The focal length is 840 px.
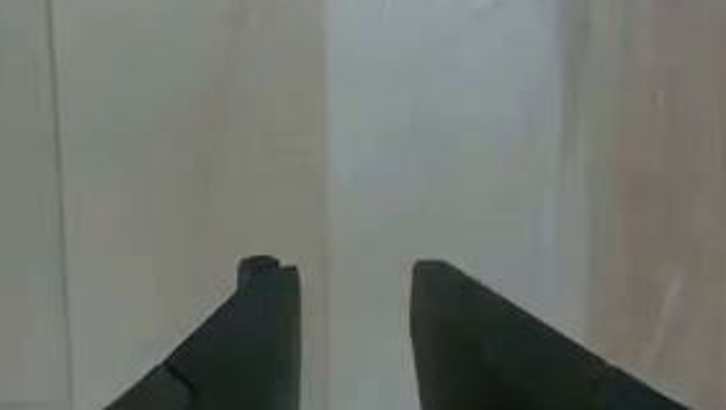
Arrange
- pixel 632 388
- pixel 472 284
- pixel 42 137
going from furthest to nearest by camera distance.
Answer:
pixel 42 137 > pixel 472 284 > pixel 632 388

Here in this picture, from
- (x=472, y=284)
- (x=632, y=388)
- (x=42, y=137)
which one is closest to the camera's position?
(x=632, y=388)

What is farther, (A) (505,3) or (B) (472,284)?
(A) (505,3)

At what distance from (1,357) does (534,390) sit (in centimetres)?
9.9

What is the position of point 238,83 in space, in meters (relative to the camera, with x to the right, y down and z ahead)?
(-0.020, -0.020, 0.133)

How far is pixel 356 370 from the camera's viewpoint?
0.145 meters

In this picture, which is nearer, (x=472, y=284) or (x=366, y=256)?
(x=472, y=284)

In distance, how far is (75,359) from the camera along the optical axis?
0.138m

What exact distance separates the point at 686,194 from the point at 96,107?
0.325 ft

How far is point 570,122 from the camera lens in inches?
5.58

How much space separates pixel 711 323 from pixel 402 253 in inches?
2.17

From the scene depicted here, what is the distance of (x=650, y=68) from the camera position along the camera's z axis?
142mm

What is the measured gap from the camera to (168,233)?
5.38 inches

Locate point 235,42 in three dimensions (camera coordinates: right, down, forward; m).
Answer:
(-0.021, -0.026, 0.132)

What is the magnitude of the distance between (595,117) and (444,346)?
0.065 m

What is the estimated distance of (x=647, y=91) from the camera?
14.2 centimetres

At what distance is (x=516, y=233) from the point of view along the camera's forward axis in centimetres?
14.4

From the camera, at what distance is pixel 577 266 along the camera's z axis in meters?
0.147

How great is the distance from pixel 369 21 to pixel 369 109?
14 mm

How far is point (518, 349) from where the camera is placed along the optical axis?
0.081 metres

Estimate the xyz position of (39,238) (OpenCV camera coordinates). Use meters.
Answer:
(-0.053, 0.006, 0.134)
